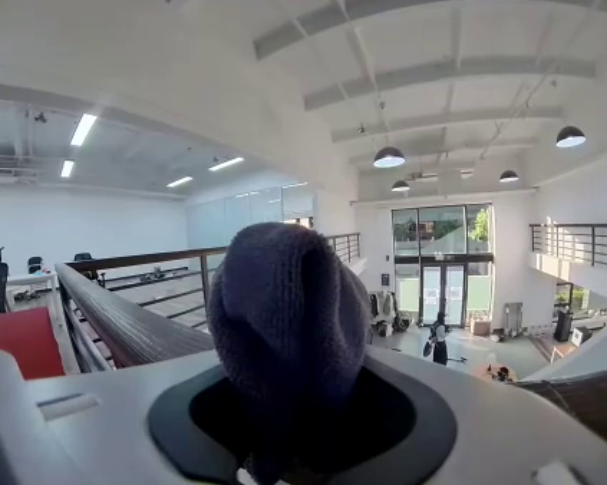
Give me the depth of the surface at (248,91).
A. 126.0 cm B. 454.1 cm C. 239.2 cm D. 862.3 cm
C
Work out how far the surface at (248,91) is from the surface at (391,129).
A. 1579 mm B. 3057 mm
B
